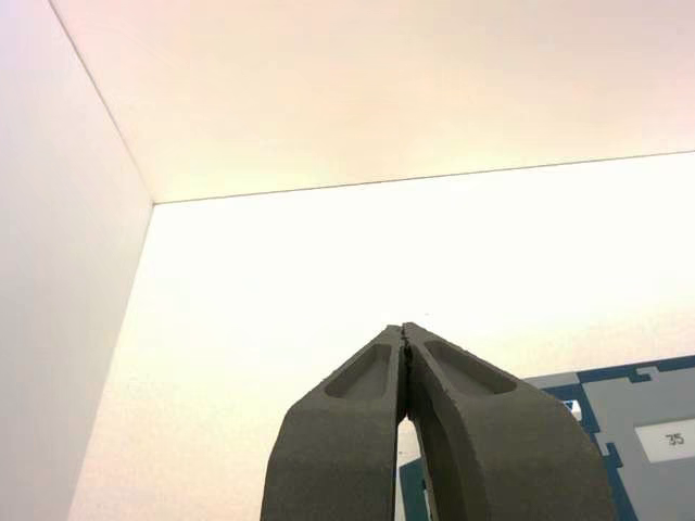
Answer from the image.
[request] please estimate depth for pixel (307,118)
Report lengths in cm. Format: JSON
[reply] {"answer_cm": 56.7}
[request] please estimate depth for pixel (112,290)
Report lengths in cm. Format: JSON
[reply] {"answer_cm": 52.4}
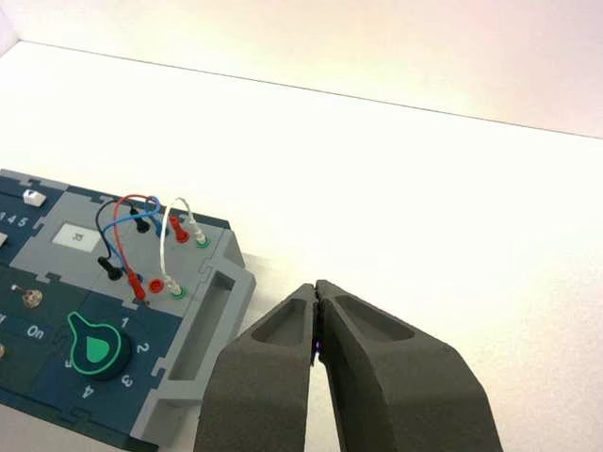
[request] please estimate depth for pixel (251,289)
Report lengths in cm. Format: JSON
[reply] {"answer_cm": 39.1}
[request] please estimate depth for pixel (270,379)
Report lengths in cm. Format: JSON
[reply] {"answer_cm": 7.3}
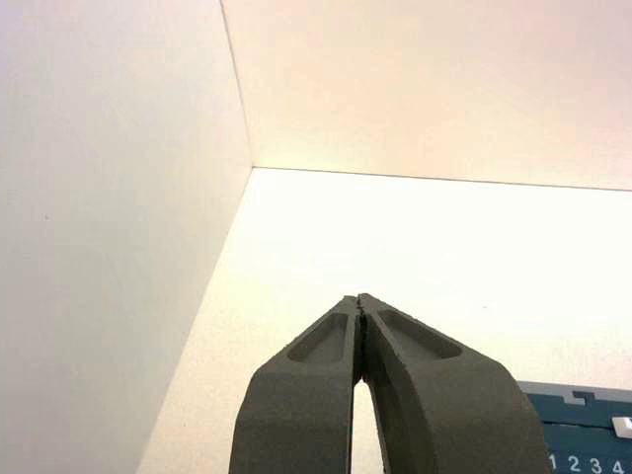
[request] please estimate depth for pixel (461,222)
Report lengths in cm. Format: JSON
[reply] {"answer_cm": 57.2}
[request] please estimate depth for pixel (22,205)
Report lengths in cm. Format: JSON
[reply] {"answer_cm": 26.8}
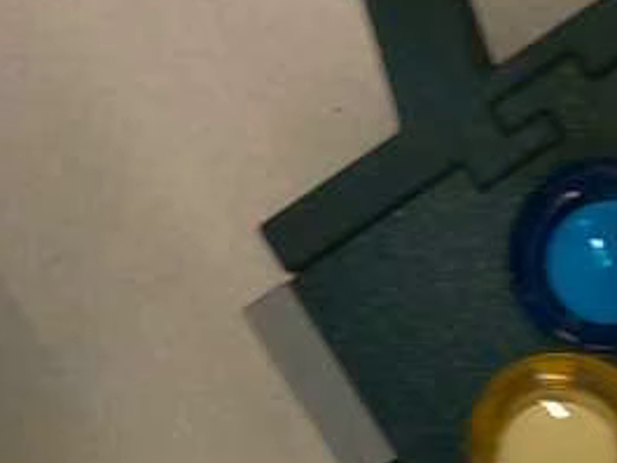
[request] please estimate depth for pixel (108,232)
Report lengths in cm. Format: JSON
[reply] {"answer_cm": 28.7}
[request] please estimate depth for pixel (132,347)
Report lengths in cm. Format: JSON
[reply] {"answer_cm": 28.7}
